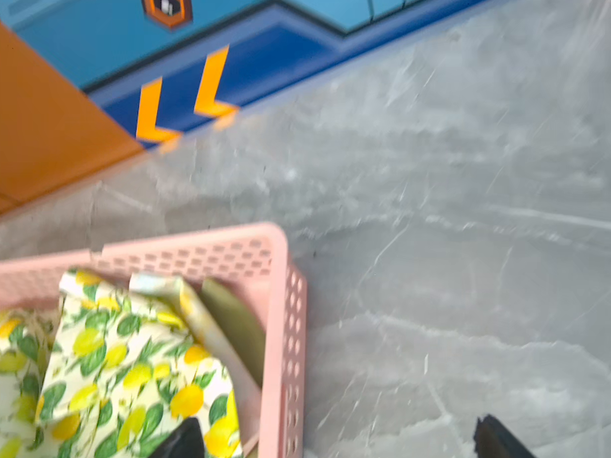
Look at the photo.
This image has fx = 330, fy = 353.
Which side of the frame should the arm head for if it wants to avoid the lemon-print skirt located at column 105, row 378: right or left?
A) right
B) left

A

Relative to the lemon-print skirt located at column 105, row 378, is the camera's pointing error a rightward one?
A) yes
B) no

A

